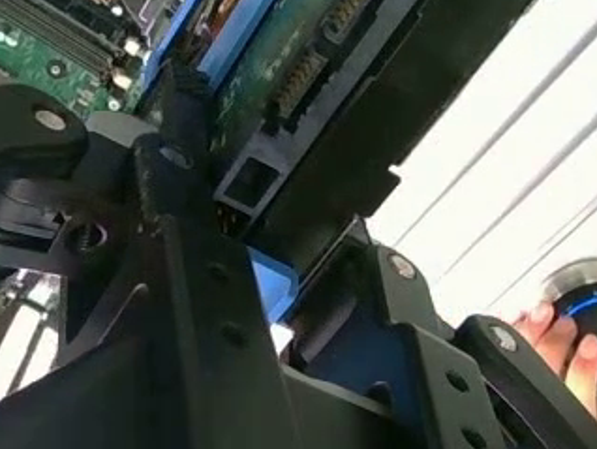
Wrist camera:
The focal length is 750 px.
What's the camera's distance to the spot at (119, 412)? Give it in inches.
2.9 inches

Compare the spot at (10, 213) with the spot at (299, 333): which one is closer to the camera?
The spot at (10, 213)

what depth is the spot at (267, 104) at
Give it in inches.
4.7 inches

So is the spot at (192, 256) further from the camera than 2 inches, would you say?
Yes

